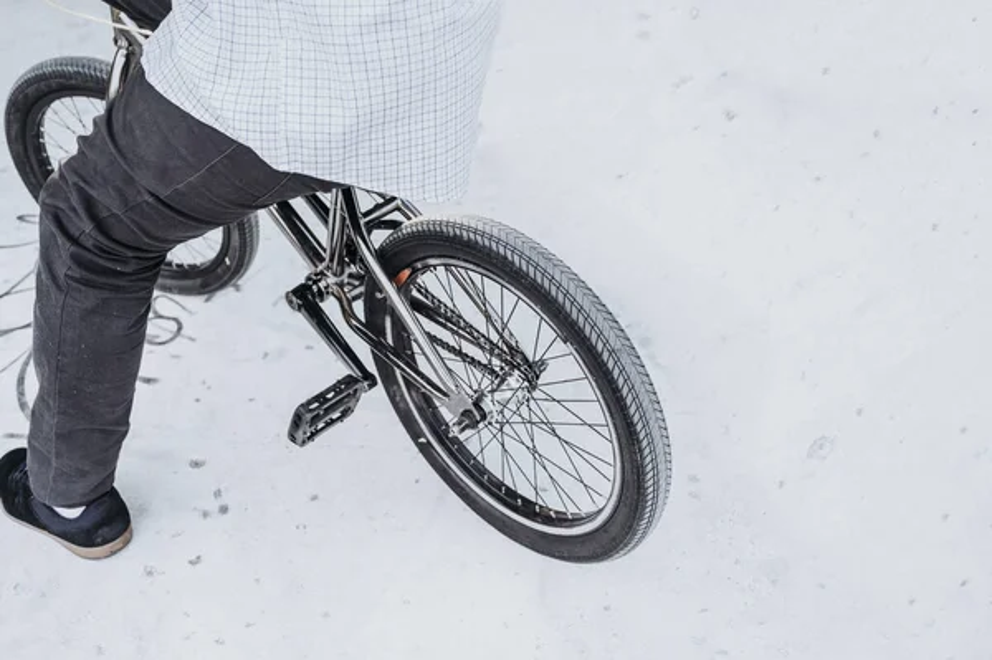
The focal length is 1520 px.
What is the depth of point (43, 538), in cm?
203.4
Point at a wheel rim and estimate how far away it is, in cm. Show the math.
Position in the image: (523, 429)
Opposite edges: (437, 260), (589, 531)
Span in pixels = √((589 - 437)² + (531 - 260)²) = 311 px
Physical span ≈ 43.3 cm
Distance from the camera = focal length × physical span / span in pixels = 1520 × 43.3 / 311 = 211.6 cm
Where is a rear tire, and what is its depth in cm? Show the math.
Position in the image: (587, 348)
Opposite edges: (425, 219), (643, 540)
Span in pixels = √((643 - 425)² + (540 - 219)²) = 388 px
Physical span ≈ 45.3 cm
Distance from the camera = focal length × physical span / span in pixels = 1520 × 45.3 / 388 = 177.5 cm
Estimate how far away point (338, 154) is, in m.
1.490
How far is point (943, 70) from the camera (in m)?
2.197
